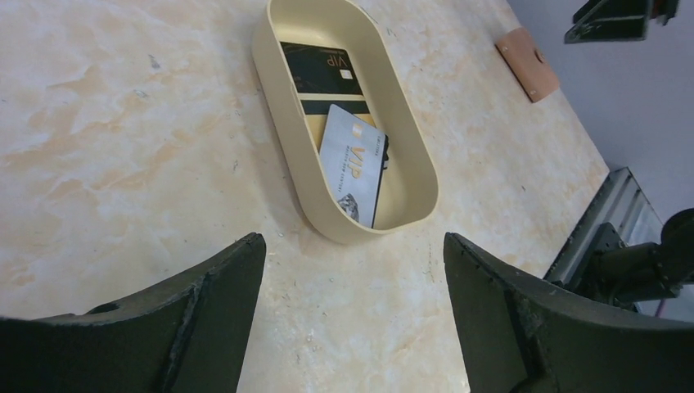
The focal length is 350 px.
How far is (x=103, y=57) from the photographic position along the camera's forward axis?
205mm

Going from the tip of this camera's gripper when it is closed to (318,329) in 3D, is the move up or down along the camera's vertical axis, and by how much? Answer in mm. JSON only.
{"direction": "down", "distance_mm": 64}

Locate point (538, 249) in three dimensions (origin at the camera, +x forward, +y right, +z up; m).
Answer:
(0.390, 0.207, -0.058)

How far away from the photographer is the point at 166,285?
0.299 feet

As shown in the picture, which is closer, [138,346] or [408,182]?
[138,346]

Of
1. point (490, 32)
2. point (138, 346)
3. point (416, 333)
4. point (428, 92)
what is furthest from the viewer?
point (490, 32)

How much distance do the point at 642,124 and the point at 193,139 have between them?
712mm

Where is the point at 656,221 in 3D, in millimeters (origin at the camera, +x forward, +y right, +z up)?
(620, 539, -44)

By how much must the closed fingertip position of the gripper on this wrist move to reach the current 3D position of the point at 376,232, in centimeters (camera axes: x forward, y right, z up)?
(7.0, 1.5, -0.3)

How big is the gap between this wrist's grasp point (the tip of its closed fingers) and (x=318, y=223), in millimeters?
83

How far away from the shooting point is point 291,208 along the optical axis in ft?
0.785

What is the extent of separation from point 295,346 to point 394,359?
0.246 ft

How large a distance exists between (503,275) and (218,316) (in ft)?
0.266

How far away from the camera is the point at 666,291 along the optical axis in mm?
366

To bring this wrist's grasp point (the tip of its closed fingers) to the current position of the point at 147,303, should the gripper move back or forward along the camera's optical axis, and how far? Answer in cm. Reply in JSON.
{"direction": "back", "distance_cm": 7.2}

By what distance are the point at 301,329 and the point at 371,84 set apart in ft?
0.684

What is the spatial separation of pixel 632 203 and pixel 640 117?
148 millimetres

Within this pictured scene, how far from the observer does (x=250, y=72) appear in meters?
0.258

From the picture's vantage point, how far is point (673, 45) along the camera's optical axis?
0.536 meters

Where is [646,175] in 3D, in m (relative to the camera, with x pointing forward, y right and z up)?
(0.624, 0.524, 0.038)

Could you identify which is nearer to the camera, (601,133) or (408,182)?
(408,182)

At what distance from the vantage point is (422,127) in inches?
13.71

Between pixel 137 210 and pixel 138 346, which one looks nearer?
pixel 138 346

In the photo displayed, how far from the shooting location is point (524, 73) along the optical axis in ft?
1.622

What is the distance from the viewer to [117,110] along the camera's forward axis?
0.654 feet

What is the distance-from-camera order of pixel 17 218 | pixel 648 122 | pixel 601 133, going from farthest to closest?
pixel 601 133 → pixel 648 122 → pixel 17 218
